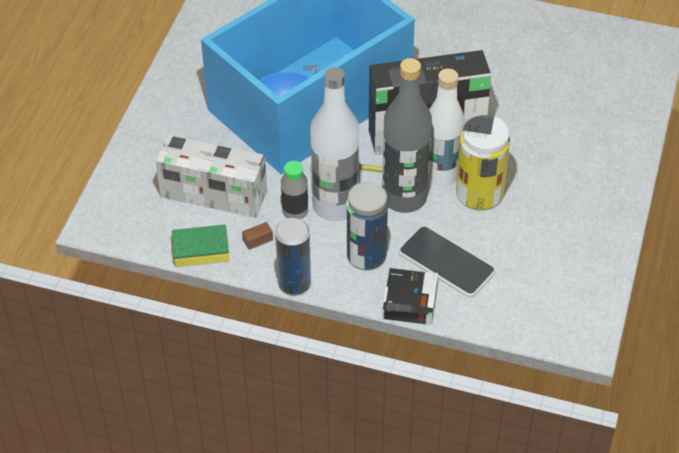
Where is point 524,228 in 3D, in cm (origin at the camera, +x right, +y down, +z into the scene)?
(30.2, 0.4, 246.1)

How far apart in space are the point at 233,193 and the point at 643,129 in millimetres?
723

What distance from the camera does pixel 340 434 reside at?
1960 mm

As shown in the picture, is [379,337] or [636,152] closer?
[636,152]

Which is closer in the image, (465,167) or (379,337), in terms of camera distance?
(465,167)

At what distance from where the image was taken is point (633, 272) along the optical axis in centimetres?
240.2

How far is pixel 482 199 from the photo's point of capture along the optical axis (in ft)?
8.076

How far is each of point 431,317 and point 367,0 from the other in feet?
1.978

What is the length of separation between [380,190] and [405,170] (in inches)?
3.89

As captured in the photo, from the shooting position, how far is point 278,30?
8.578 ft

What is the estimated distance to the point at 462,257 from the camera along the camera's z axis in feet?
7.917

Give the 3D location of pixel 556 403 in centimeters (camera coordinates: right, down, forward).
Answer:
(25.8, 21.0, 179.0)

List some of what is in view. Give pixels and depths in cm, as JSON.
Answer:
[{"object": "box", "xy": [212, 175], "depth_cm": 242.4}, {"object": "can", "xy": [293, 256], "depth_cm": 229.6}]

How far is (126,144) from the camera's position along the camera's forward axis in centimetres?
258.2

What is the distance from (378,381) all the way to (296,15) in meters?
0.969

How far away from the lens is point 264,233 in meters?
2.424

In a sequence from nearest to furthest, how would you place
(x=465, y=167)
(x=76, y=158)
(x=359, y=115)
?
(x=465, y=167)
(x=359, y=115)
(x=76, y=158)

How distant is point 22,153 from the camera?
11.790 feet
